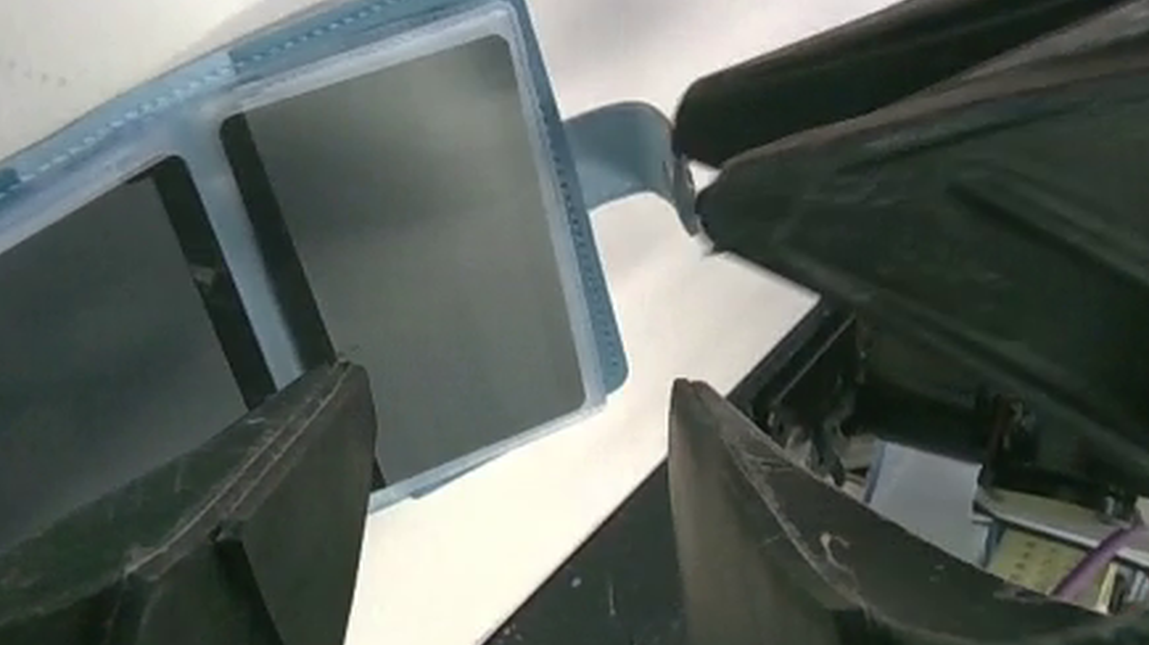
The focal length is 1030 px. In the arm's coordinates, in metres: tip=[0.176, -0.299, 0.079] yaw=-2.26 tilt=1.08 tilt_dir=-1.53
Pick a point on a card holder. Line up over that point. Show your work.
Card holder: pixel (347, 186)
Where the gripper would land: (264, 317)
Error right in the picture ≈ 0.015 m
Error up in the picture ≈ 0.021 m
Picture right, in the arm's axes = (cos(yaw), sin(yaw)) = (cos(-2.26), sin(-2.26)) = (-0.636, -0.772)
Picture up, in the arm's axes = (-sin(yaw), cos(yaw)) = (0.772, -0.636)
Move = error right × picture right + error up × picture up = 0.015 × (-0.636, -0.772) + 0.021 × (0.772, -0.636) = (0.007, -0.025) m
Target = tip + move = (0.176, -0.299) + (0.007, -0.025) = (0.183, -0.324) m
Length of the move = √(0.007² + (-0.025)²) = 0.026 m
Already lined up (within 0.02 m)? 0.026 ≥ 0.02, so no
